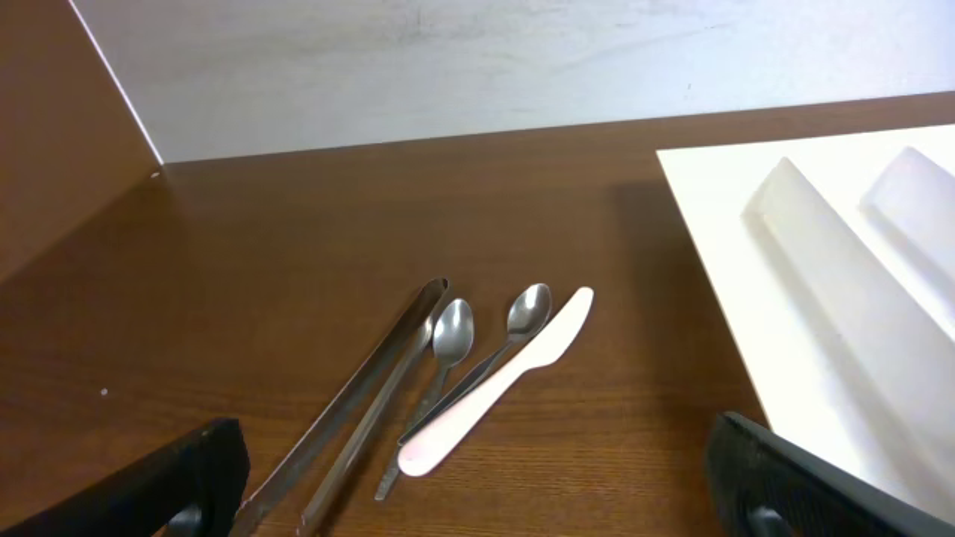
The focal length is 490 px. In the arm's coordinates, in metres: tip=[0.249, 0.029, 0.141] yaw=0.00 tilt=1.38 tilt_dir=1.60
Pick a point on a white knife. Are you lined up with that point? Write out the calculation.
White knife: at (429, 446)
Going straight down, the gripper lands: below the image
Error right in the image ≈ -0.046 m
Error up in the image ≈ 0.094 m
Image right, in the arm's axes = (cos(yaw), sin(yaw)) = (cos(0.00), sin(0.00)) = (1.000, 0.000)
Image up, in the arm's axes = (-sin(yaw), cos(yaw)) = (0.000, 1.000)
Move = error right × image right + error up × image up = -0.046 × (1.000, 0.000) + 0.094 × (0.000, 1.000) = (-0.046, 0.094) m
Target = tip + move = (0.249, 0.029) + (-0.046, 0.094) = (0.203, 0.123) m
Distance to move = √((-0.046)² + 0.094²) = 0.105 m
Lined up (within 0.02 m)? 0.105 ≥ 0.02, so no
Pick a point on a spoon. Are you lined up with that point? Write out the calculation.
Spoon: at (528, 313)
Going straight down, the gripper lands: below the image
Error right in the image ≈ 0.016 m
Error up in the image ≈ 0.179 m
Image right, in the arm's axes = (cos(yaw), sin(yaw)) = (cos(0.00), sin(0.00)) = (1.000, 0.000)
Image up, in the arm's axes = (-sin(yaw), cos(yaw)) = (0.000, 1.000)
Move = error right × image right + error up × image up = 0.016 × (1.000, 0.000) + 0.179 × (0.000, 1.000) = (0.016, 0.179) m
Target = tip + move = (0.249, 0.029) + (0.016, 0.179) = (0.265, 0.208) m
Distance to move = √(0.016² + 0.179²) = 0.180 m
Lined up (within 0.02 m)? 0.180 ≥ 0.02, so no
